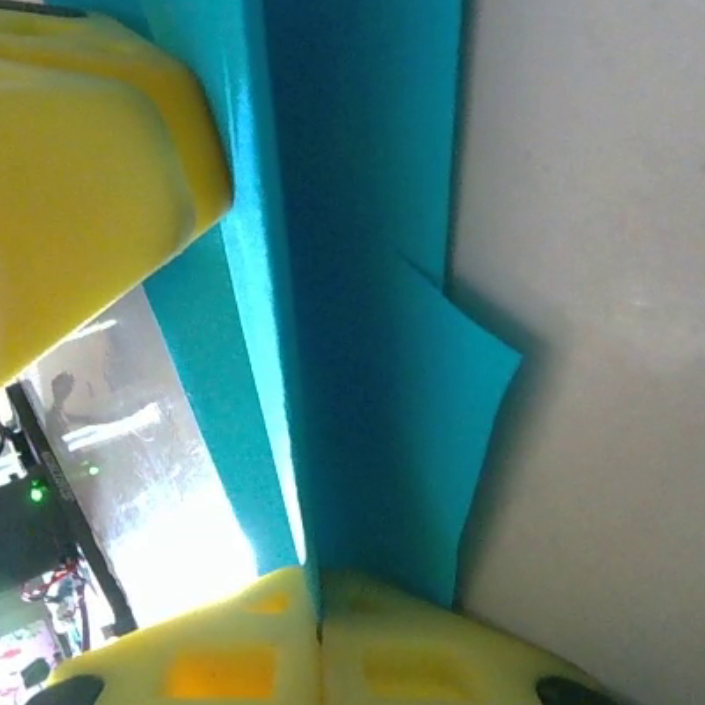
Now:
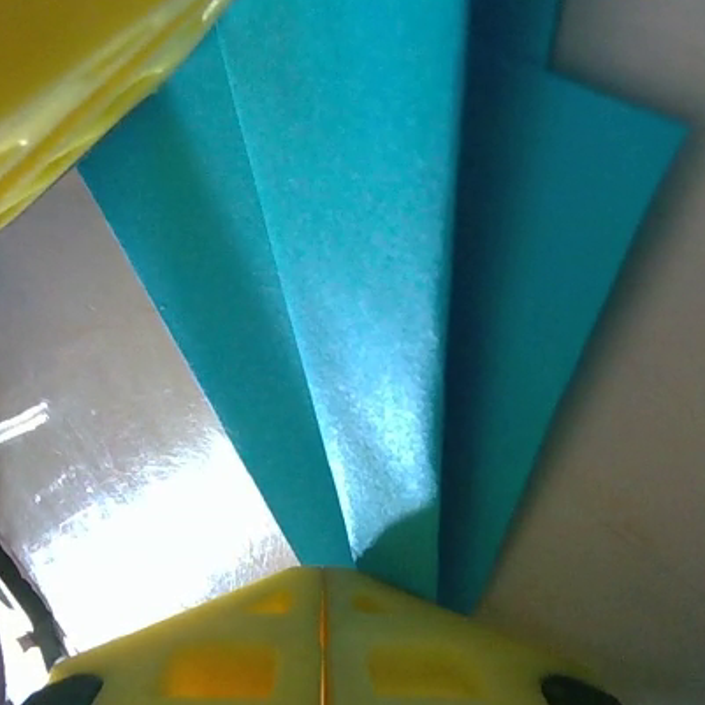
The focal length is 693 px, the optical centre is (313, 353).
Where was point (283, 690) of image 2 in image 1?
on the gripper
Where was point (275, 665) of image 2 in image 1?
on the gripper
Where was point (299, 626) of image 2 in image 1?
on the gripper
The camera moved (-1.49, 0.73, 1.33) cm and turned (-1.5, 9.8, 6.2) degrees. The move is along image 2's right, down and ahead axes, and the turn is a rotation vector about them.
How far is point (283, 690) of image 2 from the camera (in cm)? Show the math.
Match in image 1: it moves with the camera, so can't triangulate
Depth by eye ≈ 6.2 cm
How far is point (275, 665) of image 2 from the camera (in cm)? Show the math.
Match in image 1: it moves with the camera, so can't triangulate
Depth by eye ≈ 6.7 cm
